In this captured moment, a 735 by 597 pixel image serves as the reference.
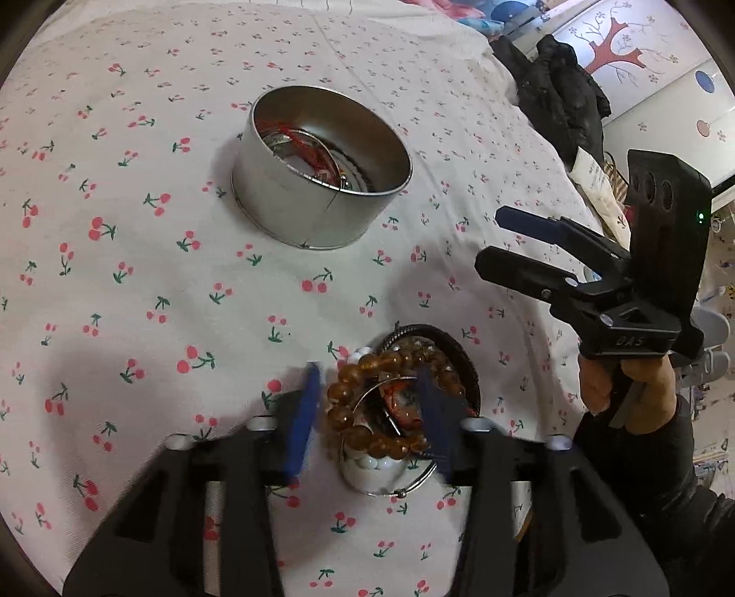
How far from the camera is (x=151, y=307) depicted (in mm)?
104

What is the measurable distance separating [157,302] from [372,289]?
11.9cm

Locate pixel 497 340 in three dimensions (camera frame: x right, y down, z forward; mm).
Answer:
(99, 30, 195)

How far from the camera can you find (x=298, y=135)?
15.9cm

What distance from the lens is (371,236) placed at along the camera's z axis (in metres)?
0.18

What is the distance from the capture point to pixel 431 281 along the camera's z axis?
0.651 feet

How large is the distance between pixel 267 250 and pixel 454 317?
13.3 centimetres

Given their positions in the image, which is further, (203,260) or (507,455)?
(203,260)

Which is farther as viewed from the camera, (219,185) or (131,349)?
(219,185)

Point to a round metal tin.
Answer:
[322, 174]

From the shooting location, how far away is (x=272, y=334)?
130 mm

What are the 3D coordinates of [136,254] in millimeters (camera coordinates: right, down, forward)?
(-112, -22, 103)

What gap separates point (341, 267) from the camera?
0.533 ft

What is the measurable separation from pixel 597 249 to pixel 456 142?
20.6cm

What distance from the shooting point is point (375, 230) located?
0.18m

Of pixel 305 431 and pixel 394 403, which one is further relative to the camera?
pixel 394 403

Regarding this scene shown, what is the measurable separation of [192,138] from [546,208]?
0.47 metres

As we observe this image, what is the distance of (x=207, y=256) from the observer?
12.3 cm

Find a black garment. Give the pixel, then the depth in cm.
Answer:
(560, 102), 54.9 cm
